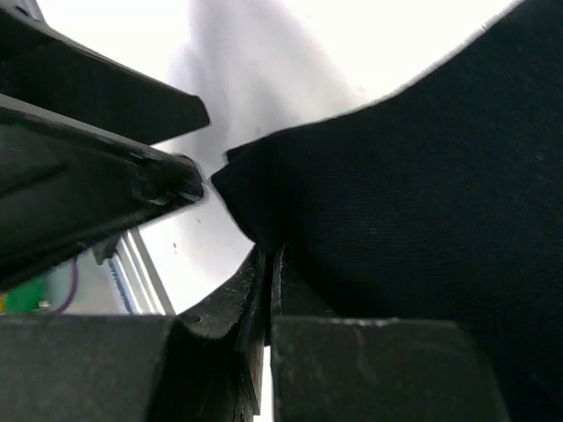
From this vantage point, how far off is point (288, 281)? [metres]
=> ~0.099 m
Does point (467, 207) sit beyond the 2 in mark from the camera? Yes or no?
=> yes
